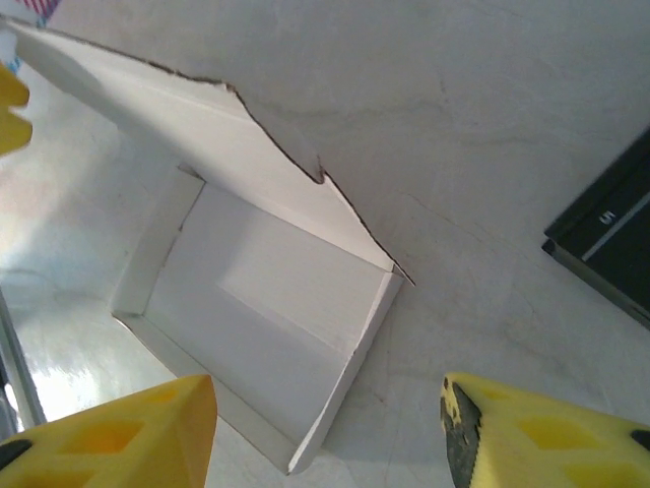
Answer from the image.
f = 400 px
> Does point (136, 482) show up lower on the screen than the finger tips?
yes
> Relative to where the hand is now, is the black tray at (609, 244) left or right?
right
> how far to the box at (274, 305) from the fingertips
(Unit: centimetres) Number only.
19.7
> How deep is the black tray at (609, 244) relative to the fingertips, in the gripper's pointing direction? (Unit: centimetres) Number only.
8.3
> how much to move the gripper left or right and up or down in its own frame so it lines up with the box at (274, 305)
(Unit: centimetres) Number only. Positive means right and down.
[-3.5, 9.2]
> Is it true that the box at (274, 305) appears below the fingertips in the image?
no
